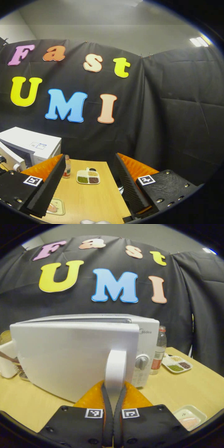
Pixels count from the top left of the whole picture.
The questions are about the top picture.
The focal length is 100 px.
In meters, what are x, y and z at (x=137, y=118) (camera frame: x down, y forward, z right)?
(0.068, 0.940, 0.253)

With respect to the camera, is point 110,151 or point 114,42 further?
point 114,42

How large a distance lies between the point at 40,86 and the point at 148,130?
3.337 ft

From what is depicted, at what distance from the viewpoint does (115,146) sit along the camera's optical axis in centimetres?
93.3

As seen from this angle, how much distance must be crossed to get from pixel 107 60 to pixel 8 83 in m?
1.033

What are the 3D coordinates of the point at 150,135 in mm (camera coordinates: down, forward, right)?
(214, 760, 322)

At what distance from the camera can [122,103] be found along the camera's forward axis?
3.118 feet

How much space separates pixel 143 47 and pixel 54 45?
1282 millimetres

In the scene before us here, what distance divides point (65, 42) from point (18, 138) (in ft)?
3.554

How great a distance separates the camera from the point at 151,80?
2.955 ft

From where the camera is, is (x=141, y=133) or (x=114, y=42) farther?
(x=114, y=42)

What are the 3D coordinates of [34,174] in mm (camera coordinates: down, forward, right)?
(76, 59, -76)

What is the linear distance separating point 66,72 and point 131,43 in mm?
1168

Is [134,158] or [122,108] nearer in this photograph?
[134,158]

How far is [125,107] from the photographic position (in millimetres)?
959

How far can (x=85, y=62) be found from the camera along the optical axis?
809 mm

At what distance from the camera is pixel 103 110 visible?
890mm

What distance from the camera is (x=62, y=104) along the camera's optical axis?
754mm

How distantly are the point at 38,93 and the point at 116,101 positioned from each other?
713mm

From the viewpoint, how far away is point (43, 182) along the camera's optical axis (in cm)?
5.2

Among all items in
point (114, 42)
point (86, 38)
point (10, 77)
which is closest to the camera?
point (10, 77)

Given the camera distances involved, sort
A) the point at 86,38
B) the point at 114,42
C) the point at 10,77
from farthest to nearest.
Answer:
the point at 114,42 > the point at 86,38 > the point at 10,77

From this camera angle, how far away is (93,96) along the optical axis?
854 mm
